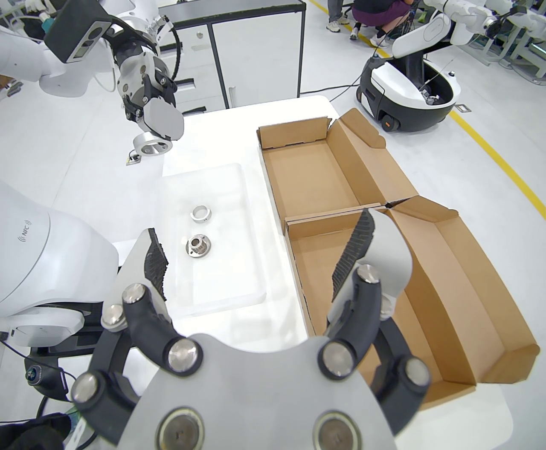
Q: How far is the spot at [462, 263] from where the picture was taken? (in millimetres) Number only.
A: 445
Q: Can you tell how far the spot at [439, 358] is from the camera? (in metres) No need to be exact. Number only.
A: 0.31
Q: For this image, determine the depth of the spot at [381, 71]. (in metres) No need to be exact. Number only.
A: 1.48
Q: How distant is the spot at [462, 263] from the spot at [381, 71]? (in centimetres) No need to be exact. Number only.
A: 166
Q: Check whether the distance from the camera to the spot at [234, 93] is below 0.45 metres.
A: nope
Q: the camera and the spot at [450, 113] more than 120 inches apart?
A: nope
